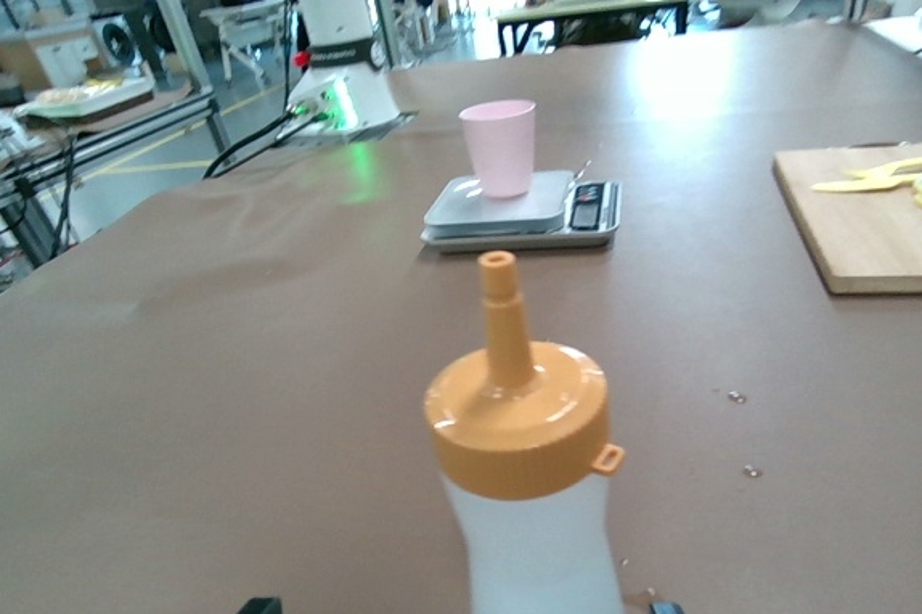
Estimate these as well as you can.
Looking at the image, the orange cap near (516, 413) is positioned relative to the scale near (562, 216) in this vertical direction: down.
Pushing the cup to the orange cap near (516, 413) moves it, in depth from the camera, closer
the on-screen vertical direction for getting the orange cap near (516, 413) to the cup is up
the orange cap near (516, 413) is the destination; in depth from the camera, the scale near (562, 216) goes closer
